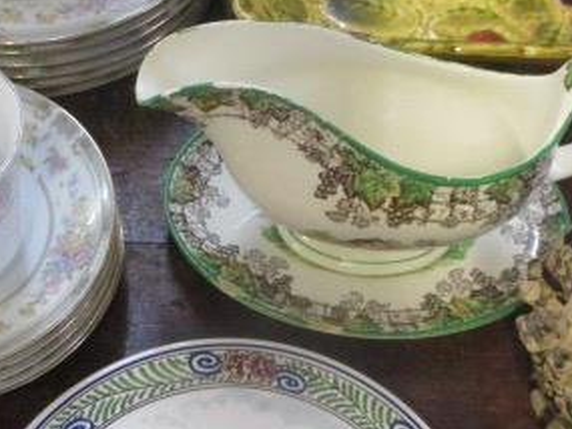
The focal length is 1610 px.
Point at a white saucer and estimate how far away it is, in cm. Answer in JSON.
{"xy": [346, 295], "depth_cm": 65.5}
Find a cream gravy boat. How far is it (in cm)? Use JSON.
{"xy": [386, 133], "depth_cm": 68.1}
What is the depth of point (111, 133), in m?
0.70
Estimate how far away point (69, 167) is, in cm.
65.4
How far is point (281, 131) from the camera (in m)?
0.61
